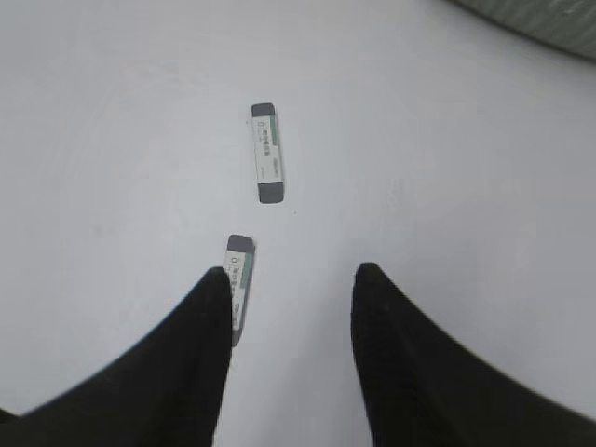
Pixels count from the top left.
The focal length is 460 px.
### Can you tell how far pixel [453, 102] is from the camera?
It's about 0.297 m away.

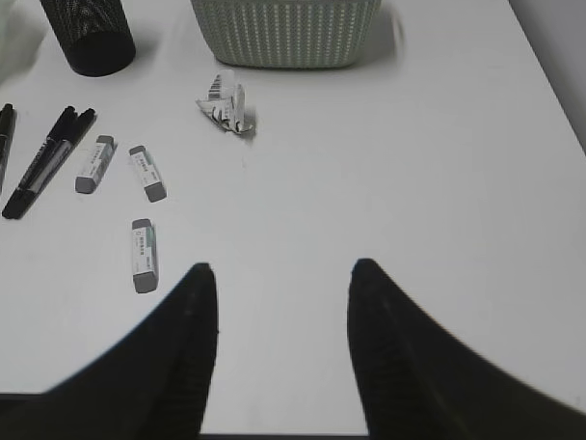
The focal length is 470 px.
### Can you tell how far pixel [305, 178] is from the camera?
It's about 0.417 m away.

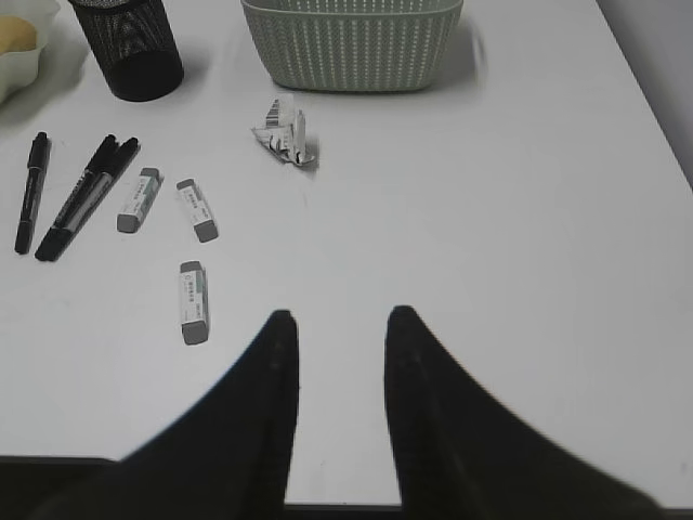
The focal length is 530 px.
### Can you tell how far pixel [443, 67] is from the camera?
It's about 0.528 m away.

